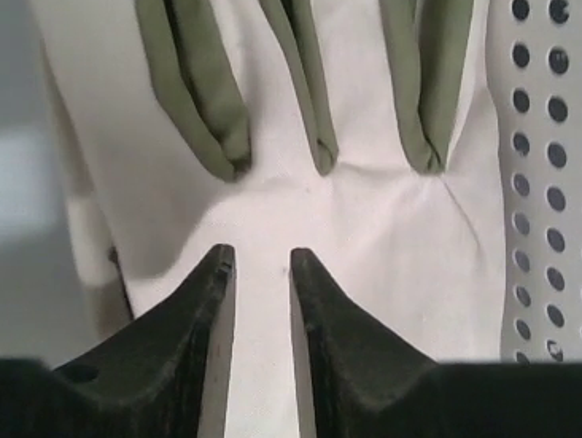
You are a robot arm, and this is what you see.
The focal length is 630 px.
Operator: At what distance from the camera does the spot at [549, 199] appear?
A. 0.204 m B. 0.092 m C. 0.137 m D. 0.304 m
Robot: A
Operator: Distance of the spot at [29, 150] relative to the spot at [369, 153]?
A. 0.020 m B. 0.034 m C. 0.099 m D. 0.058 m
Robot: C
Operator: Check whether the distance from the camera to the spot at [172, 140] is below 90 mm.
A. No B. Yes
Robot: A
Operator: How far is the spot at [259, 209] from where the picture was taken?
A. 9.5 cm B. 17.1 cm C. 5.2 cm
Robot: B
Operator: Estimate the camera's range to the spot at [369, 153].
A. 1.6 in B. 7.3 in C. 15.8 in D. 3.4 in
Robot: B
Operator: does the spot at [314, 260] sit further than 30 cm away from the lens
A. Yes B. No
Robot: B
